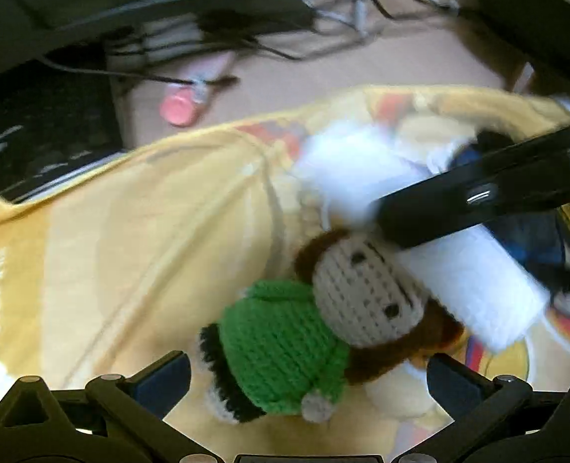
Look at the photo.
(1) Is the knitted doll located at column 322, row 320 in front of the black keyboard located at column 23, row 145, as seen from the camera?
Solution: Yes.
(2) Find the distance between the rolled white towel located at column 472, row 275 and the camera. Report lengths in cm. Answer in a sentence.
Solution: The distance between the lens and the rolled white towel located at column 472, row 275 is 10.7 centimeters.
(3) Which would the camera see as farther away: the yellow printed cloth located at column 108, row 255 or the spot at column 199, row 141? Answer in a sentence.
Solution: Seen from the camera, of the yellow printed cloth located at column 108, row 255 and the spot at column 199, row 141 the further one is the spot at column 199, row 141.
(4) What distance separates the spot at column 524, row 158 from the camera? Report lengths in cm. Answer in a sentence.
Solution: The camera is separated from the spot at column 524, row 158 by 7.7 centimeters.
